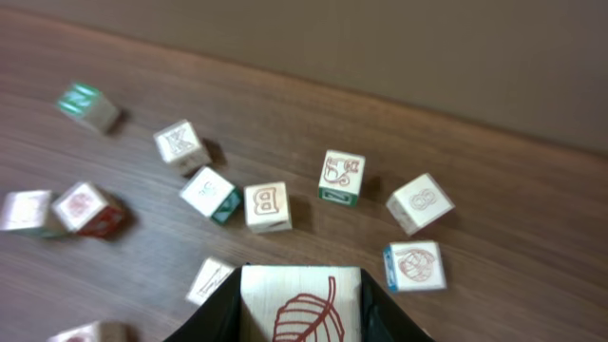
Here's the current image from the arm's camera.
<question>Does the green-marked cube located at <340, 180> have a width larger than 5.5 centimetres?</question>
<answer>No.</answer>
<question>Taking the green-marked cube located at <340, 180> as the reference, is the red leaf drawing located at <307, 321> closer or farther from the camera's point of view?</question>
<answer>Closer.</answer>
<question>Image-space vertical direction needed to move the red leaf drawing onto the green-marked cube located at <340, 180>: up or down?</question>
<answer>Up.</answer>
